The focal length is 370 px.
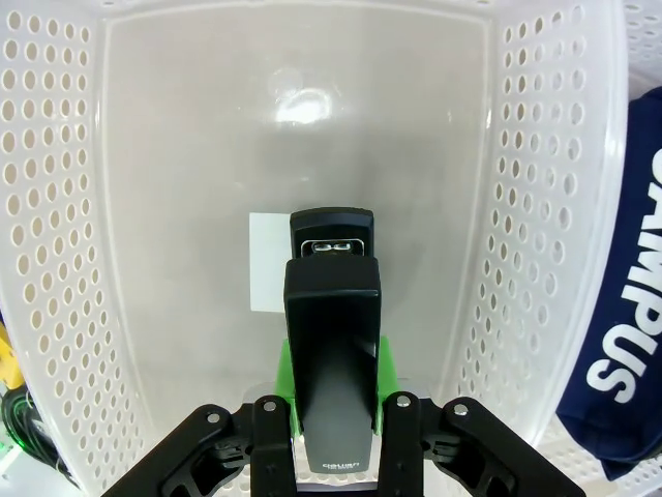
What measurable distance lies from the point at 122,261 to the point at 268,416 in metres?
0.13

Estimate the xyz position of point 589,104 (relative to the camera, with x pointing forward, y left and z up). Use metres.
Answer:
(0.095, -0.084, 0.049)

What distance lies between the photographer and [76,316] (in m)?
0.15

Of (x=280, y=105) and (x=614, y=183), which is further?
(x=280, y=105)

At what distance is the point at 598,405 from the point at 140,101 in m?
0.30

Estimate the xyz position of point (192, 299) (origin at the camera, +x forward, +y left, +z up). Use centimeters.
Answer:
(18.2, 7.1, -2.3)

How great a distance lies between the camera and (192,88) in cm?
14.8

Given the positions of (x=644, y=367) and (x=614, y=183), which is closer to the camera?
(x=614, y=183)

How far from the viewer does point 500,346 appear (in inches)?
6.01

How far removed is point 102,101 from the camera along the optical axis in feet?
0.48

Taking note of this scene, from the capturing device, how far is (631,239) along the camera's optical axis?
15.7 centimetres

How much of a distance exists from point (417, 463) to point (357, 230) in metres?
0.08

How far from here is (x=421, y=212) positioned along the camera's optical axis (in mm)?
169

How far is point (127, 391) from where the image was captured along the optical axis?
0.19m

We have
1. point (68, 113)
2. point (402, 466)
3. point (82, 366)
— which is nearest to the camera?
point (402, 466)

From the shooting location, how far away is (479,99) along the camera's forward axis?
5.96 inches

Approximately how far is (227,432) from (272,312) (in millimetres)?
94
